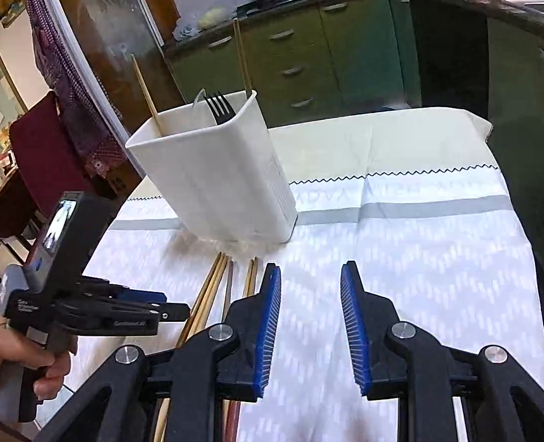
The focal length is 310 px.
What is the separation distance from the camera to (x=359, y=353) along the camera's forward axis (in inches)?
3.03

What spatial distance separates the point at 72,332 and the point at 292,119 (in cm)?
182.3

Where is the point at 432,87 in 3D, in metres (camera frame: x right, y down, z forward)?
(0.762, -0.639, 1.233)

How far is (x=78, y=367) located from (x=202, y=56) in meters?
1.627

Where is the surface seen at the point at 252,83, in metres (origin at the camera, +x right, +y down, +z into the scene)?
(-0.126, -0.785, 1.647)

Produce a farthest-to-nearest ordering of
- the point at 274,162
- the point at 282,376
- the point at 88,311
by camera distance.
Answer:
the point at 274,162, the point at 282,376, the point at 88,311

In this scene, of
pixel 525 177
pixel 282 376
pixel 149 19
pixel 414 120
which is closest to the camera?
pixel 282 376

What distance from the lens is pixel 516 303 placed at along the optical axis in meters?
0.194

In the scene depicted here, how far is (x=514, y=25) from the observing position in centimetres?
48.6

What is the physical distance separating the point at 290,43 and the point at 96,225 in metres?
1.607

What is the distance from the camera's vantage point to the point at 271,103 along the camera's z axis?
68.81 inches

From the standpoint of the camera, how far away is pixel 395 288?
25.4 cm

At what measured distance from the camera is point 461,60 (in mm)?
866

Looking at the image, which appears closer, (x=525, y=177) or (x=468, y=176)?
(x=468, y=176)

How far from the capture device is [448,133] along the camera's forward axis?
36.5 cm

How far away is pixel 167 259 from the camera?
392 millimetres

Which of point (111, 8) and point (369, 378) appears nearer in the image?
point (369, 378)

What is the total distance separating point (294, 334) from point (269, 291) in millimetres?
170

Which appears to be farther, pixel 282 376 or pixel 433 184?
pixel 433 184

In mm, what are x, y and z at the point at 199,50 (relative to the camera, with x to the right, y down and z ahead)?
(-425, -925, 1487)

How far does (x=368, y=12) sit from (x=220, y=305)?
1668 mm

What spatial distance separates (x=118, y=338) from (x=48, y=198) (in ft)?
3.113

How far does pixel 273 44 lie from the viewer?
1477 mm
